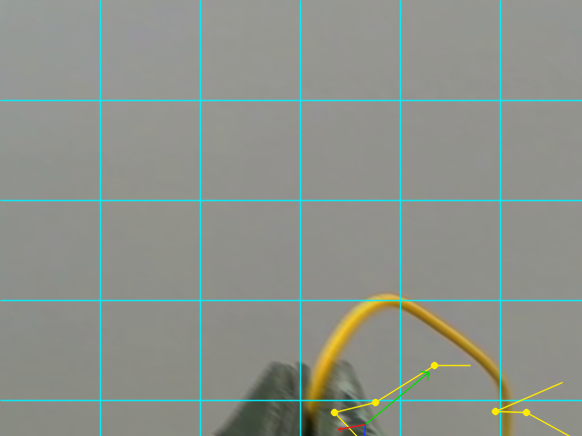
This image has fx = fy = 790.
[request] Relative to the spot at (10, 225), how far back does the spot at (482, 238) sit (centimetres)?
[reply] 8.8 cm
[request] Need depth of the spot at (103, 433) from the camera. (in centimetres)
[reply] 54.0 cm
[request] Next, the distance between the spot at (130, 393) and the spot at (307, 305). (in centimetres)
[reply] 13.6 cm
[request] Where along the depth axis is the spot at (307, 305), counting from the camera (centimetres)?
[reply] 56.7 cm
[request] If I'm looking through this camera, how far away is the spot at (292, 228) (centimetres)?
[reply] 55.6 cm
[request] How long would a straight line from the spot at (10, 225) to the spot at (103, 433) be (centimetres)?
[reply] 15.3 cm
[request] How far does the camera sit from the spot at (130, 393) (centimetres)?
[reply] 54.2 cm
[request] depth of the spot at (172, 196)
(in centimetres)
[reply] 53.0 cm
